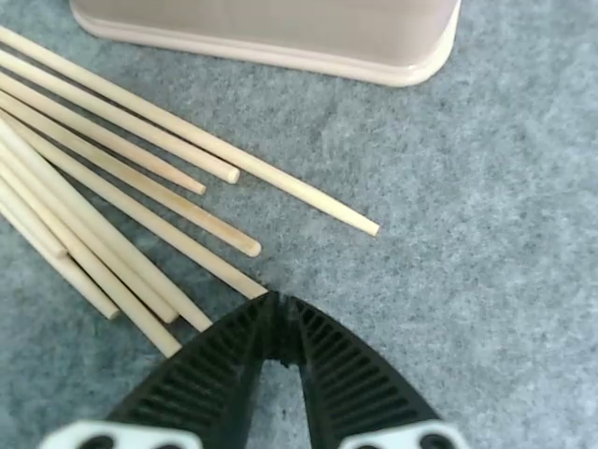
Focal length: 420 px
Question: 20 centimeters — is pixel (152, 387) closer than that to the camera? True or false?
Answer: True.

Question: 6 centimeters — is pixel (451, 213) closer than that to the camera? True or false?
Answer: False.

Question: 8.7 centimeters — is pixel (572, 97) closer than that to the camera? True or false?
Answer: False.

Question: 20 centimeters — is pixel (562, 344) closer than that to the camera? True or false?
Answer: True.

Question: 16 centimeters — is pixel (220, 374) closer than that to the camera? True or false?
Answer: True.

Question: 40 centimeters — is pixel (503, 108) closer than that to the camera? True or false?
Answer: True.

